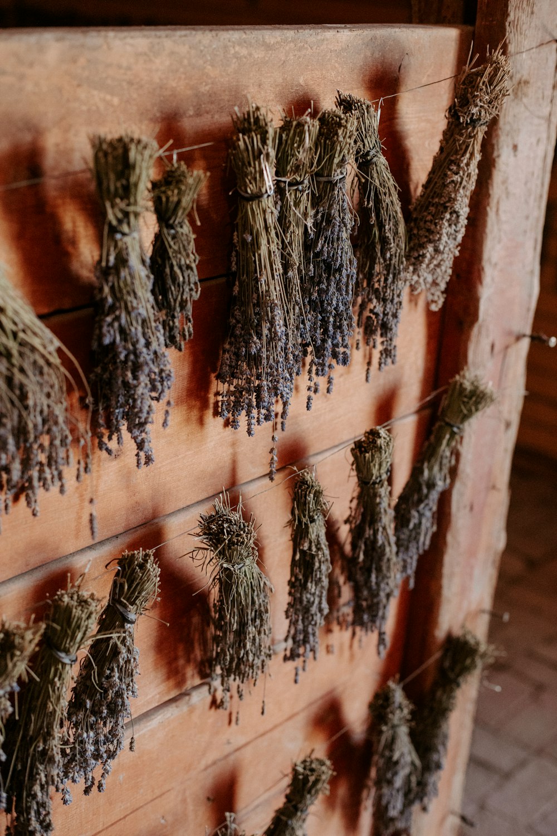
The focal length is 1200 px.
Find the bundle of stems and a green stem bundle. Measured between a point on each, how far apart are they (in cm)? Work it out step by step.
Bundle of stems: at (257, 290), depth ~ 108.5 cm
Green stem bundle: at (126, 302), depth ~ 98.7 cm
Gap across the image ~ 10.8 cm
Depth gap = 108.5 - 98.7 = 9.8 cm
Straight-line distance = sqrt(gap across the image**2 + depth gap**2) = sqrt(10.8**2 + 9.8**2) = 14.6 cm
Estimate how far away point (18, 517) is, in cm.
104.0
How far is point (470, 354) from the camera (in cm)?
143.5
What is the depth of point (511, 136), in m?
1.331
